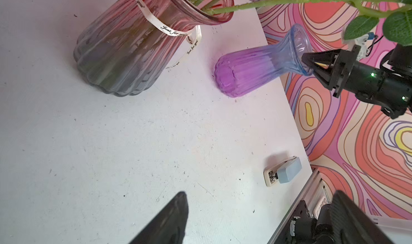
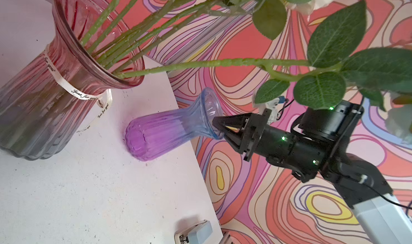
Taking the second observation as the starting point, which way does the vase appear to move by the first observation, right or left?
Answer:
right
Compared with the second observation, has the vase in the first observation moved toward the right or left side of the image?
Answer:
right
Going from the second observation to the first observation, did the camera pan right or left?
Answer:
left
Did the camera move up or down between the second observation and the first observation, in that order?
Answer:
down
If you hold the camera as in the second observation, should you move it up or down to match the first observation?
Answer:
down
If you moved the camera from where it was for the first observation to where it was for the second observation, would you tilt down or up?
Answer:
up
